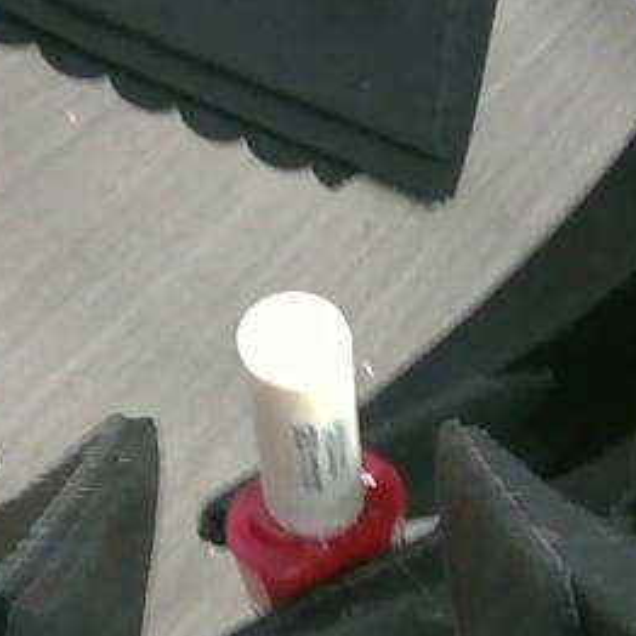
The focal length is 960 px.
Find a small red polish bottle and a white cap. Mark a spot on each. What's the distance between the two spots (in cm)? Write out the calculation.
Small red polish bottle: at (324, 508), depth ≈ 15.1 cm
White cap: at (297, 338), depth ≈ 12.5 cm
Offset in the image plane ≈ 2.7 cm
Depth offset = 15.1 - 12.5 = 2.6 cm
Total distance = √(offset in the image plane² + depth offset²) = √(2.7² + 2.6²) = 3.7 cm
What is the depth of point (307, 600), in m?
0.17
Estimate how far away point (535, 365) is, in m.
0.17
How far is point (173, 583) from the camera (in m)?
0.42
